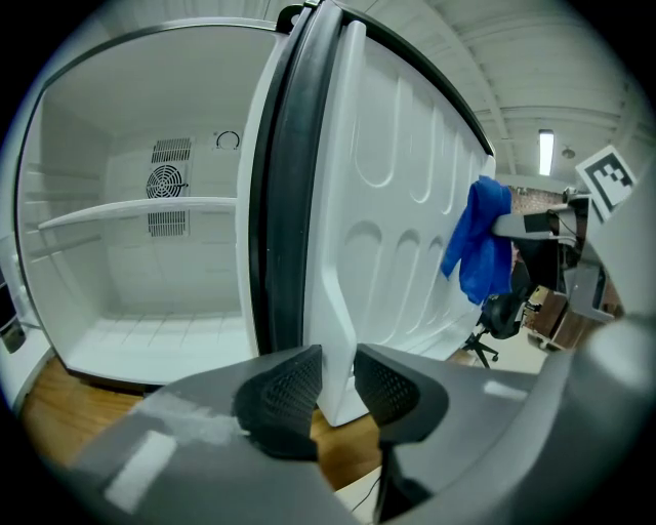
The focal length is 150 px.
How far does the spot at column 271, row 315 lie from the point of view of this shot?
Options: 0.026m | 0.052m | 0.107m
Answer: 0.107m
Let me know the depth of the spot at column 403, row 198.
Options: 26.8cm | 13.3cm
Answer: 13.3cm
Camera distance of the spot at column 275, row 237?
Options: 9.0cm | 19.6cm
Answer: 9.0cm
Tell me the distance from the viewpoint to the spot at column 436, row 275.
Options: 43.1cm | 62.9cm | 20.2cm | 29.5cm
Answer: 20.2cm
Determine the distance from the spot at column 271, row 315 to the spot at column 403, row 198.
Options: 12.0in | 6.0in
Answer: 6.0in
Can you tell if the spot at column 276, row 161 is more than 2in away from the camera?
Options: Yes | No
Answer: Yes
